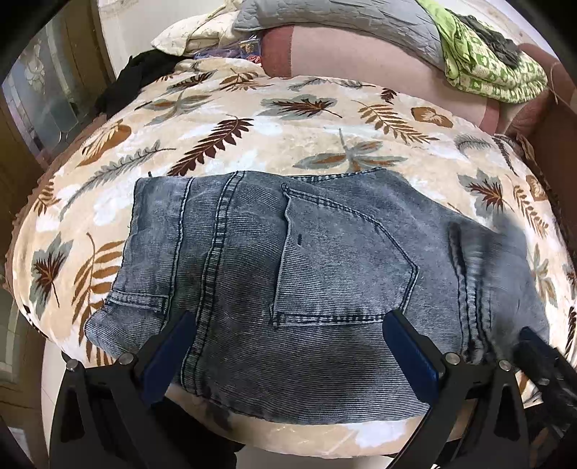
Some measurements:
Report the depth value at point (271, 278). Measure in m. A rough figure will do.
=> It's 0.14 m away.
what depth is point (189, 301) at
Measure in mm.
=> Depth: 137 mm.
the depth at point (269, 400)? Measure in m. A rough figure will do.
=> Estimated at 0.11 m.
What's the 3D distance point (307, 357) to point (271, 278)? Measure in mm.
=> It comes to 56 mm.
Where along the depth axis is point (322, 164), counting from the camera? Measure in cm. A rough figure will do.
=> 27 cm or so.
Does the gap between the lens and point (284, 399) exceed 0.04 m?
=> yes
